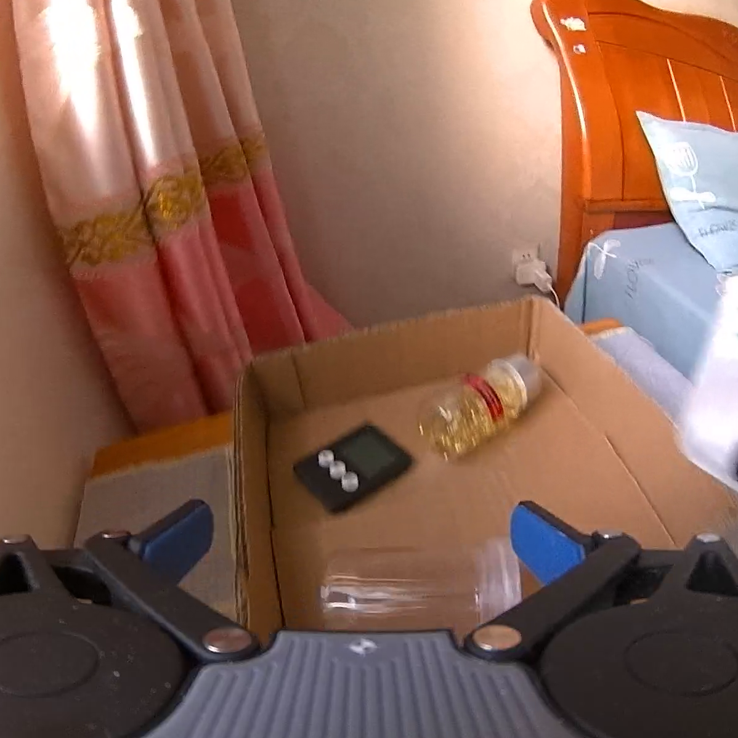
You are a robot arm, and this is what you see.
[request] The black digital timer at <353, 466> width? I need it in meters. Tell me briefly.
[reply] 0.072 m, roughly.
[request] Give the depth of the black digital timer at <353, 466> relative to the camera. I need it in meters. Tell me briefly.
[reply] I'd say 0.312 m.
[request] If you measured straight from the pink curtain at <164, 229> to the wooden headboard at <676, 106> with a ruler, what would you get? I need it in meters. Tell me briefly.
[reply] Around 1.215 m.
[request] Depth-wise, the pink curtain at <164, 229> or the wooden headboard at <676, 106>: which comes first? Tell me briefly.
[reply] The pink curtain is closer.
